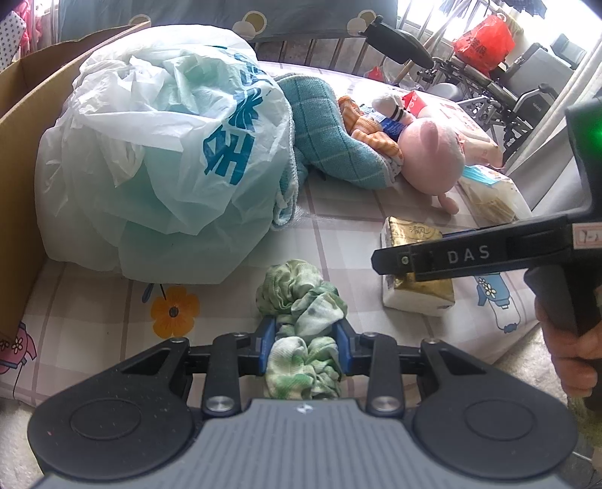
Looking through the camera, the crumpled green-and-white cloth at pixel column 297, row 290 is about 15 cm away.
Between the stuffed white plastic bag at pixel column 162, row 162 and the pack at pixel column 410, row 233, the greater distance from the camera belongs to the pack.
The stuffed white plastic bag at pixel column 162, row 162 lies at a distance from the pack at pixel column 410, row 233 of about 18 cm.
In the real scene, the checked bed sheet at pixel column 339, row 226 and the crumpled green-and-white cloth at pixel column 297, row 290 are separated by 11 cm, point to point.
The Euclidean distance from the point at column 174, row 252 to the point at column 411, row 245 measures 13 cm.
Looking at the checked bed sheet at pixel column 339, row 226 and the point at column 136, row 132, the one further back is the checked bed sheet at pixel column 339, row 226.
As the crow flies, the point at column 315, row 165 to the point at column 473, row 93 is 129 cm.
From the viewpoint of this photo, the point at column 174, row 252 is 15 cm away.
